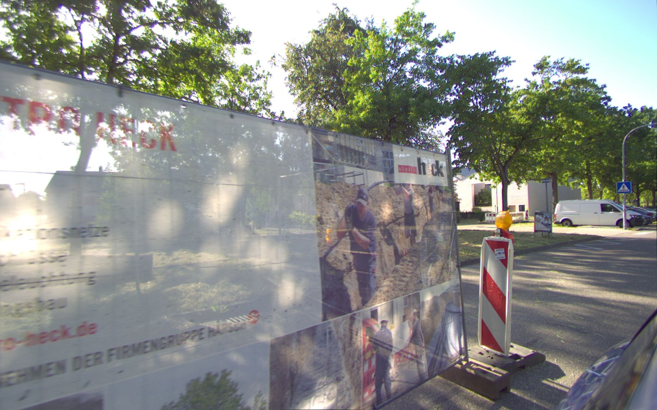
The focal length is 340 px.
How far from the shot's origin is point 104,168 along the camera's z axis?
121cm

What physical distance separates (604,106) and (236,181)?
1318 inches

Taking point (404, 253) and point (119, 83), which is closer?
point (119, 83)

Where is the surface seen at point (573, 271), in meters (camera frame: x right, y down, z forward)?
(5.64, 1.53, 7.69)

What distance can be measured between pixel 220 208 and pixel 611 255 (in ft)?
40.5

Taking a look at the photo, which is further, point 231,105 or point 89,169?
point 231,105

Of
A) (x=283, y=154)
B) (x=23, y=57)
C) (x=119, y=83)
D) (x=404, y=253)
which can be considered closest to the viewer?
(x=23, y=57)

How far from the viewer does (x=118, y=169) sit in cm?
123

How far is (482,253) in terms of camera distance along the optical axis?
10.3 m

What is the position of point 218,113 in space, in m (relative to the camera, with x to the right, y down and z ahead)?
(-0.50, -0.40, 1.60)

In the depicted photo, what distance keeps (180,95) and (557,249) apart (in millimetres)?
13893

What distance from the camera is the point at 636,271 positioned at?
7408mm

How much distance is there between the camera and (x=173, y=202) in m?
1.42

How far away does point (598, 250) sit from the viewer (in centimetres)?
1129

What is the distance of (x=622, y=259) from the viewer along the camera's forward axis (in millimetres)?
9096

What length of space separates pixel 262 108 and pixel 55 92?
31.1 inches

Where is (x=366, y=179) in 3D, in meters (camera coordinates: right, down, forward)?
(0.27, -0.13, 2.15)

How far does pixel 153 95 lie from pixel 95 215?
0.48 meters

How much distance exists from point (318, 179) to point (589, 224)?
3018 centimetres

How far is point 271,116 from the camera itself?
1819 millimetres

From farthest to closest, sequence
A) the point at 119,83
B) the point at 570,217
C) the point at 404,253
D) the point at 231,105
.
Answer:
the point at 570,217 → the point at 404,253 → the point at 231,105 → the point at 119,83

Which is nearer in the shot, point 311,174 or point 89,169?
point 89,169

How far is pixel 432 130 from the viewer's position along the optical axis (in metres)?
26.5
